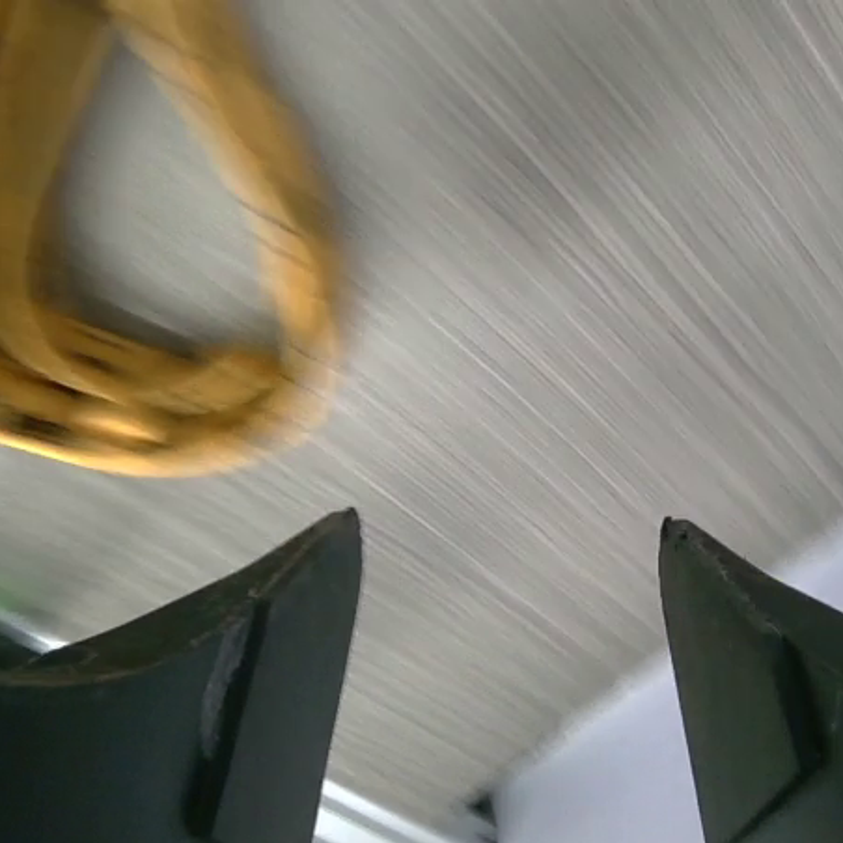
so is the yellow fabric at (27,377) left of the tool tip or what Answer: yes
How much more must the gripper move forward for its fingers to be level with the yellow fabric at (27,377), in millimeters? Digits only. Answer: 85
